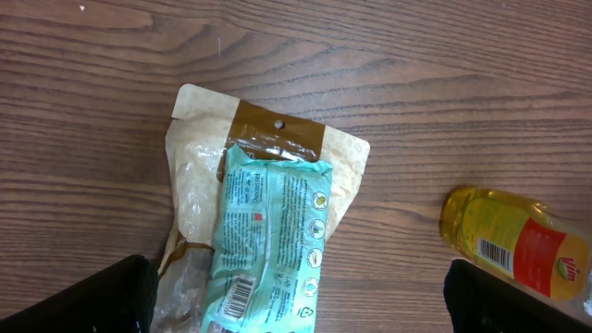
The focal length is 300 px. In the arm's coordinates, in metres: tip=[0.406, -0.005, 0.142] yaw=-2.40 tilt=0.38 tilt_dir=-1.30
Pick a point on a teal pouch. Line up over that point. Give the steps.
Teal pouch: pixel (274, 200)
Going straight down, the gripper lands at: (266, 198)
Offset right in the image ≈ 0.005 m
Offset up in the image ≈ -0.002 m
Image right, in the arm's axes = (cos(yaw), sin(yaw)) = (cos(-2.40), sin(-2.40)) = (-0.737, -0.675)
Image up, in the arm's axes = (-sin(yaw), cos(yaw)) = (0.675, -0.737)
Move = offset right × image right + offset up × image up = 0.005 × (-0.737, -0.675) + (-0.002) × (0.675, -0.737) = (-0.005, -0.002) m
Target = tip + move = (0.406, -0.005) + (-0.005, -0.002) = (0.401, -0.007) m
Distance to move = √((-0.005)² + (-0.002)²) = 0.005 m
Lined up to begin with (within 0.02 m)? 0.005 < 0.02, so yes
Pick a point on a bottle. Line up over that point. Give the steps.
Bottle: pixel (523, 244)
Going straight down, the gripper lands at: (266, 198)
Offset right in the image ≈ 0.169 m
Offset up in the image ≈ -0.030 m
Image right, in the arm's axes = (cos(yaw), sin(yaw)) = (cos(-2.40), sin(-2.40)) = (-0.737, -0.675)
Image up, in the arm's axes = (-sin(yaw), cos(yaw)) = (0.675, -0.737)
Move = offset right × image right + offset up × image up = 0.169 × (-0.737, -0.675) + (-0.030) × (0.675, -0.737) = (-0.145, -0.092) m
Target = tip + move = (0.406, -0.005) + (-0.145, -0.092) = (0.261, -0.097) m
Distance to move = √((-0.145)² + (-0.092)²) = 0.172 m
Lined up to begin with (within 0.02 m)? 0.172 ≥ 0.02, so no
